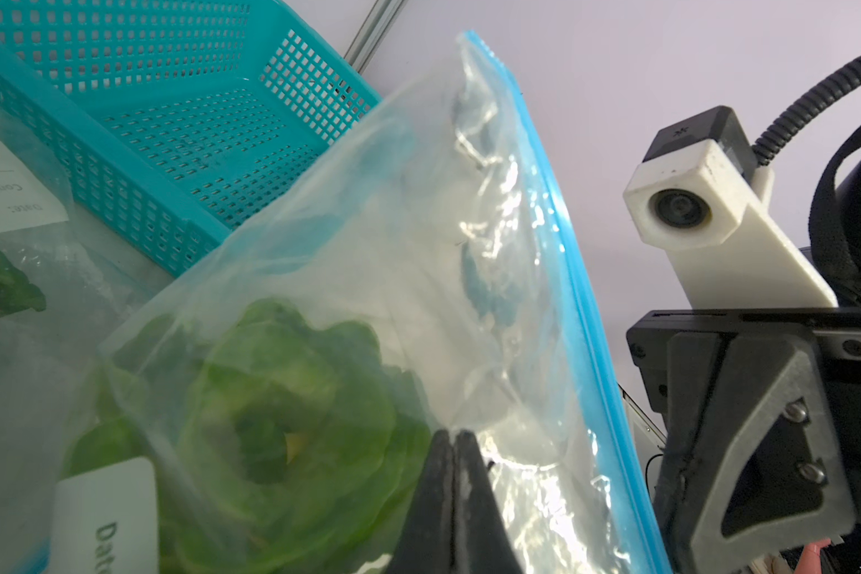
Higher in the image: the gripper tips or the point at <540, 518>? The gripper tips
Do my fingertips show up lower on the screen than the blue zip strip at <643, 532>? No
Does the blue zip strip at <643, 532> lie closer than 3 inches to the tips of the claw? Yes
